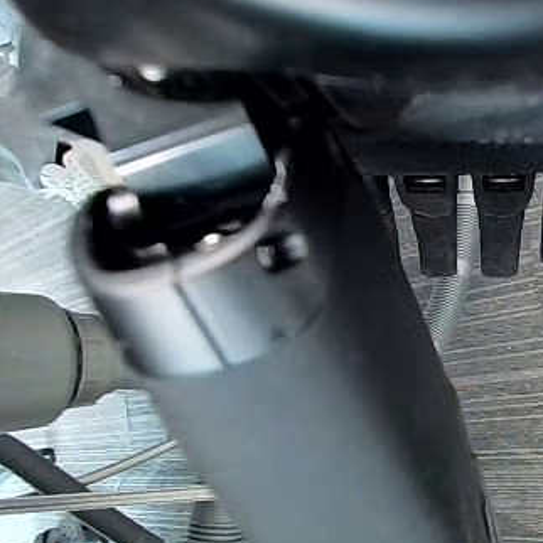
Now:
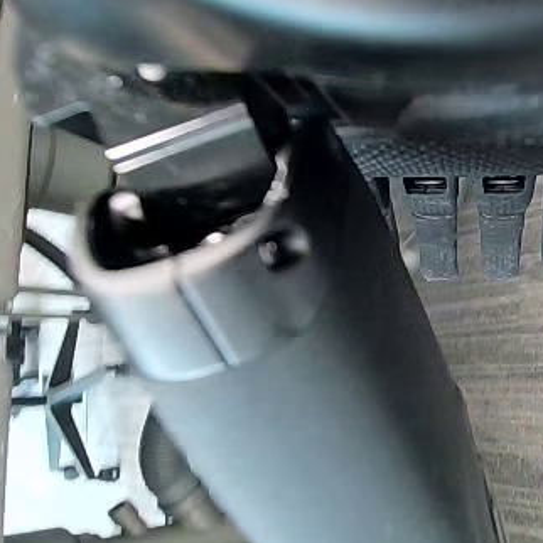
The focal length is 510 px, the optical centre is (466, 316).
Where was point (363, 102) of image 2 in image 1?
on the gripper
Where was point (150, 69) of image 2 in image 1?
on the gripper
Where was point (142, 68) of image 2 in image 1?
on the gripper
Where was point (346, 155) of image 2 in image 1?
on the gripper
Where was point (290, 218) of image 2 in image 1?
on the gripper
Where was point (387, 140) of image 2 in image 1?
on the gripper
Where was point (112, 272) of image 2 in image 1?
on the gripper
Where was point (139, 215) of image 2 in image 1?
on the gripper
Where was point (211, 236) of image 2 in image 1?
on the gripper
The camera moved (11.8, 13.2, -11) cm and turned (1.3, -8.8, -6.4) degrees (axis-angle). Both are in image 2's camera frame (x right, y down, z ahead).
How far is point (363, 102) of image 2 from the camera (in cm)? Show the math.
Match in image 1: it moves with the camera, so can't triangulate
Depth: about 5.8 cm
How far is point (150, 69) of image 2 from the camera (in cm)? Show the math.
Match in image 1: it moves with the camera, so can't triangulate
Depth: about 4.9 cm
